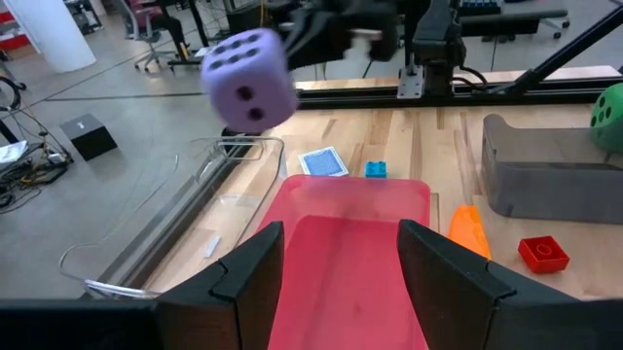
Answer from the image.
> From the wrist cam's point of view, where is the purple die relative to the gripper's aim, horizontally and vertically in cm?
It needs 7.2 cm to the left and 4.2 cm up.
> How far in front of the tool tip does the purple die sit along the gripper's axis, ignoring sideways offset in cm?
Estimated 21.5 cm.
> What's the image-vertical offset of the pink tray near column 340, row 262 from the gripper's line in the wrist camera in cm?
It's 17.2 cm down.
